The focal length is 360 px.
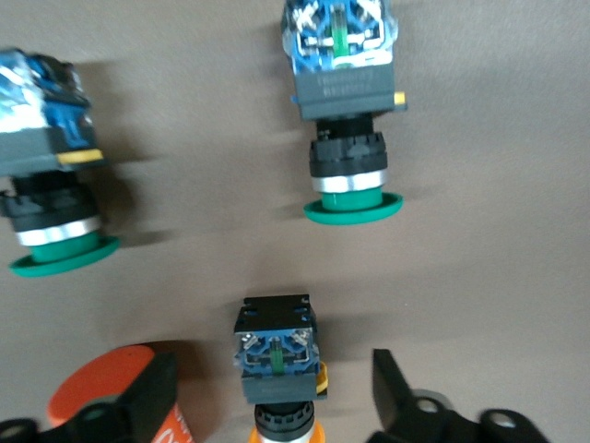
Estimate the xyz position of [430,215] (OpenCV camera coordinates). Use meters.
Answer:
(0.060, -0.005, 0.161)

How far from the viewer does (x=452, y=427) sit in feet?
0.328

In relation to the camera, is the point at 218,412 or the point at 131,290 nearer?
the point at 131,290

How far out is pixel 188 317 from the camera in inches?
6.98

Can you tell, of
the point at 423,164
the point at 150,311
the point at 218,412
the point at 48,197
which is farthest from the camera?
the point at 218,412

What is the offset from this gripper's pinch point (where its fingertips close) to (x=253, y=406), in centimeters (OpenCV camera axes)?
(-1.4, 3.8, 3.2)

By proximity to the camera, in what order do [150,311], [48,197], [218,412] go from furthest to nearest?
[218,412] → [150,311] → [48,197]

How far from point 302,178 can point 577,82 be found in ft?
0.385

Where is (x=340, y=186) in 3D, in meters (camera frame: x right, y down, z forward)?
(0.015, -0.014, 0.128)

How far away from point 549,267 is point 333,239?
0.345ft

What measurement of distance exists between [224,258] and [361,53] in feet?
0.341

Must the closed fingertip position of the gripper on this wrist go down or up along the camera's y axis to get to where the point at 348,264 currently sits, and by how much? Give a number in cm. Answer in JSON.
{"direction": "up", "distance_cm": 4.4}

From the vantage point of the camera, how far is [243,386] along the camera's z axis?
0.156 meters

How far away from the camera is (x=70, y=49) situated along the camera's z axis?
0.455 ft

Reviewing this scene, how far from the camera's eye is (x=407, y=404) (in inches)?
4.37

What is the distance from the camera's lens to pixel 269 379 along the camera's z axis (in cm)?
15.5

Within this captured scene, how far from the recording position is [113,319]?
177 mm

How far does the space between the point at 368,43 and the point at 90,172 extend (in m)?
0.125

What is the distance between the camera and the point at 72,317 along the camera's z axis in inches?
6.96

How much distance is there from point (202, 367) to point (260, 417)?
0.041 metres

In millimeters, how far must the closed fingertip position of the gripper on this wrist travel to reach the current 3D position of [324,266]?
49

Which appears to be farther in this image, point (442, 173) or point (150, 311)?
point (150, 311)

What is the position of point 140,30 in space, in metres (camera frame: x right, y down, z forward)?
(-0.061, -0.075, 0.136)

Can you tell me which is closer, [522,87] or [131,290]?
[522,87]

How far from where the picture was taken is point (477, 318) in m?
0.178

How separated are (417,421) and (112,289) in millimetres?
145

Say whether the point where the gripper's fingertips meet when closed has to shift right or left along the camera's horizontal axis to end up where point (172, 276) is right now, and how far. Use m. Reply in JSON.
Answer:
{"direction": "left", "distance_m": 0.049}
